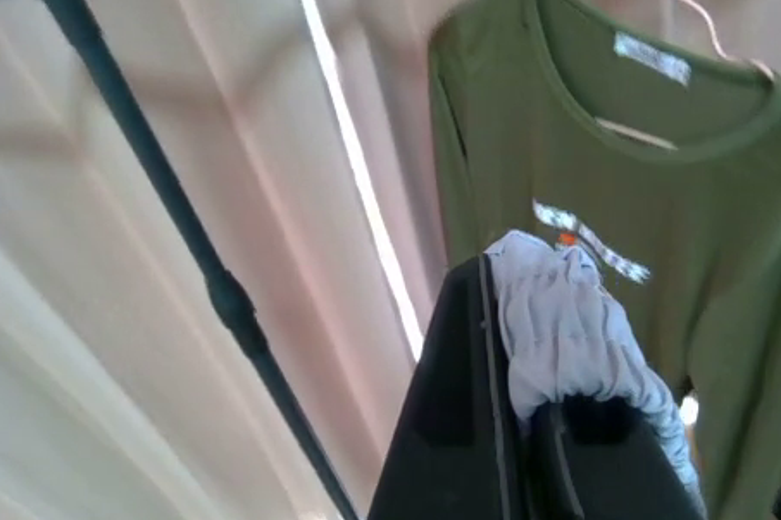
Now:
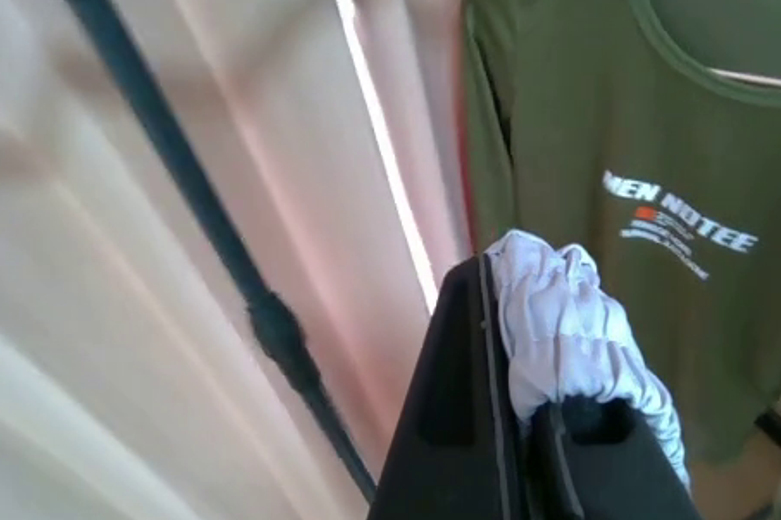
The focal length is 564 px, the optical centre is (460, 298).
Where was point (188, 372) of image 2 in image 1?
[181, 334]
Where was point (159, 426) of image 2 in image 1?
[152, 375]
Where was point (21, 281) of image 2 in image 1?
[47, 241]
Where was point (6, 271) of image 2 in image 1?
[36, 232]
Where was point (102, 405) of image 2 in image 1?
[105, 350]
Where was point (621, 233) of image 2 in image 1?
hidden
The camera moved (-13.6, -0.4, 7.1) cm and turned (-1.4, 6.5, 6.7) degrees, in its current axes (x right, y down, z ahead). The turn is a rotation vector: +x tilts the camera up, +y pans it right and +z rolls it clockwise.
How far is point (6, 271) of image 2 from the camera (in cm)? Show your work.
In image 1: (36, 232)
Lens distortion: too large to triangulate
Depth ~ 42.0 cm
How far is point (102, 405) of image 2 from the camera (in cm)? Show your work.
In image 1: (105, 350)
Lens distortion: small
Corrected for the turn = (105, 350) rotated by (1.4, -6.5, -6.7) degrees = (18, 388)
Shift in x = 18 - 102 = -84 px
Pixels from centre = 18 - 460 = -442 px
Depth = (focal length * move right - pixels from centre * move ahead) / shift = (564 * (-13.6) - (-442) * 7.1) / (-84) = (-7670.4 - (-3138.2)) / (-84) = -4532.2 / (-84) = 54.0 cm
